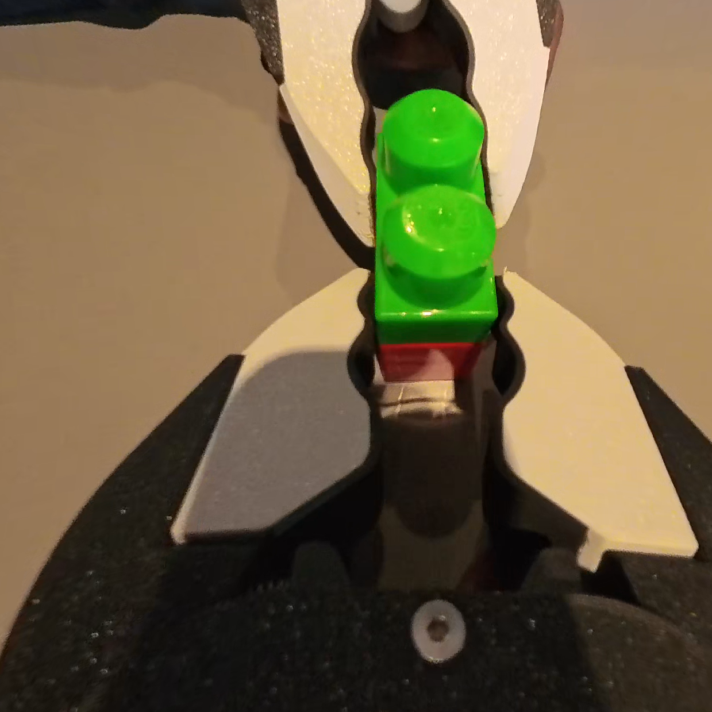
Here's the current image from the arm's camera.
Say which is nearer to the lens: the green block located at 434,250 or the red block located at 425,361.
the green block

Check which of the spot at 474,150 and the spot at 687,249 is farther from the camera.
the spot at 687,249

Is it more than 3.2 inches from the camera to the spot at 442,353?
yes

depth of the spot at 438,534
about 6.0 inches

